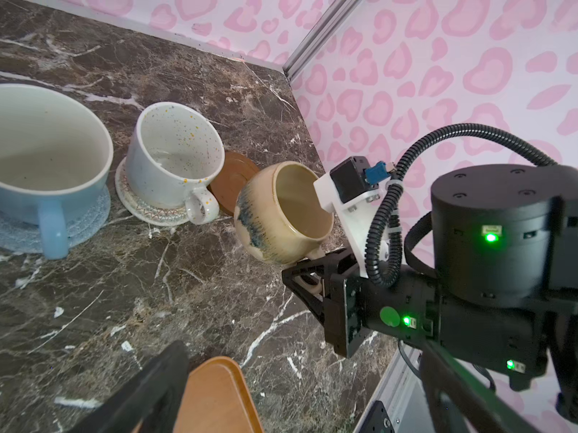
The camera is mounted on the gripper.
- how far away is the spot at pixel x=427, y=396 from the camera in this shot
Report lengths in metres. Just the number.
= 0.087
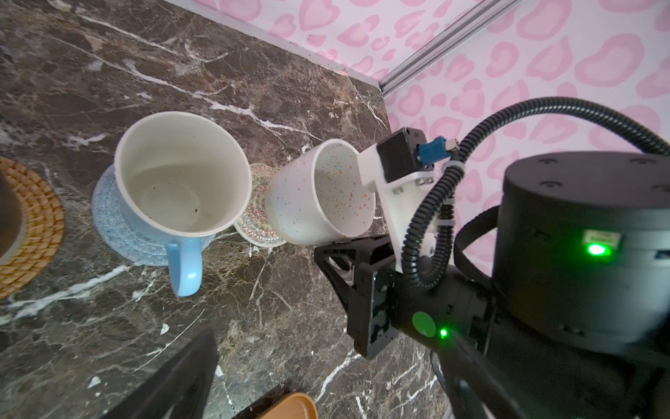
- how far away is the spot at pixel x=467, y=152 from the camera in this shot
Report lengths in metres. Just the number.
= 0.155
